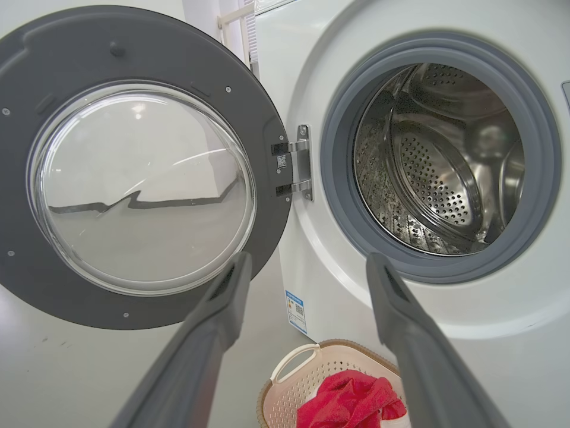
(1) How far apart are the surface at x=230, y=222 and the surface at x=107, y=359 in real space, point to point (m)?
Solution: 0.579 m.
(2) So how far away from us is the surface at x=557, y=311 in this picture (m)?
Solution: 0.307 m.
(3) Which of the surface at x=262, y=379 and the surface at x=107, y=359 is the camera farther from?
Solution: The surface at x=107, y=359.
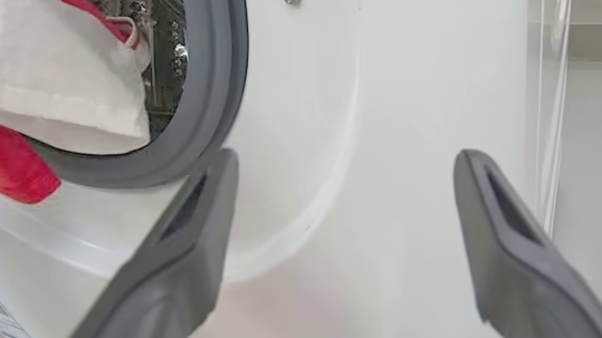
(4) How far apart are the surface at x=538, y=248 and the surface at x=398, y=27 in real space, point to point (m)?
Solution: 0.142 m.
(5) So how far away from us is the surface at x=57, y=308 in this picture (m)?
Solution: 0.548 m.
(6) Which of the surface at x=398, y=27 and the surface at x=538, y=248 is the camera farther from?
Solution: The surface at x=398, y=27.
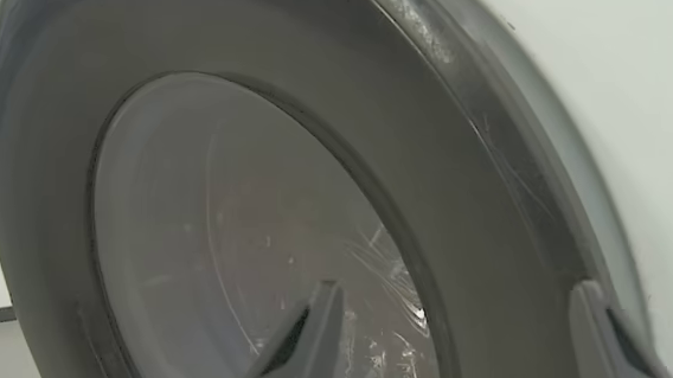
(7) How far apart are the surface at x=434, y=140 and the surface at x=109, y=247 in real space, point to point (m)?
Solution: 0.317 m.
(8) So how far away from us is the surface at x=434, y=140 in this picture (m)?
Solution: 0.208 m.
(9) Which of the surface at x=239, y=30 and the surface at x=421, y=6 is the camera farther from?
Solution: The surface at x=239, y=30.
